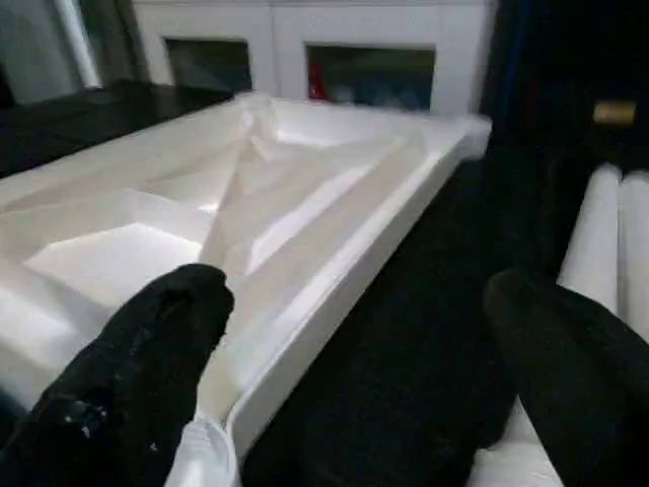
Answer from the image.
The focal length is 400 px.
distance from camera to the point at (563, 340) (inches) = 2.7
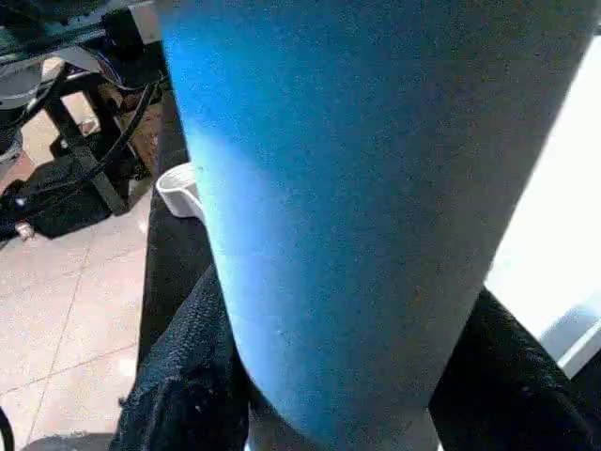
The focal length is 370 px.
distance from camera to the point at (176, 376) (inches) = 2.4
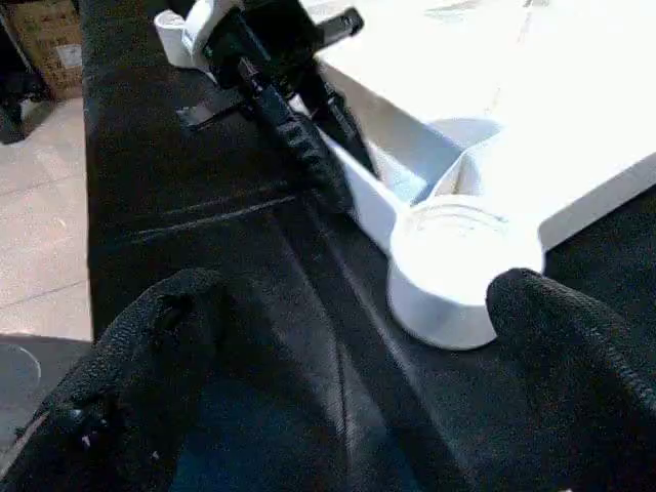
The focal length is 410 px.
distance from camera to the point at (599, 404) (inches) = 2.4
